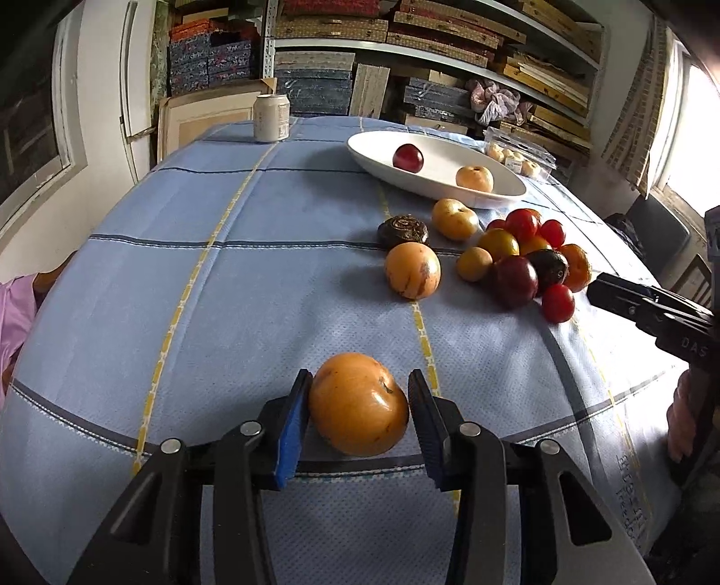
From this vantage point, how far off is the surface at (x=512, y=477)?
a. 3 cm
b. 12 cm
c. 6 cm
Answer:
c
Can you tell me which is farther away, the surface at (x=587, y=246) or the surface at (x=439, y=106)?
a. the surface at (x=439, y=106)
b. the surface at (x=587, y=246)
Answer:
a
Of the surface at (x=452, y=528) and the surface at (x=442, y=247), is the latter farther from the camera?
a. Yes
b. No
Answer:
a
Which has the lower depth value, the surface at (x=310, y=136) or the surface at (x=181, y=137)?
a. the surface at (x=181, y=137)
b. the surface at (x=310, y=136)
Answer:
b
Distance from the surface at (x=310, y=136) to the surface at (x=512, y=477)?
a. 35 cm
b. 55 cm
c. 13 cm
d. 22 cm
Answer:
b
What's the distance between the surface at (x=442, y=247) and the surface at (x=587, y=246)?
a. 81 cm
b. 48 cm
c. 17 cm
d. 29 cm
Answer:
d
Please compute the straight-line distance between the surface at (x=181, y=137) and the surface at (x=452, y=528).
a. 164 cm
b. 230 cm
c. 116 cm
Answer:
a
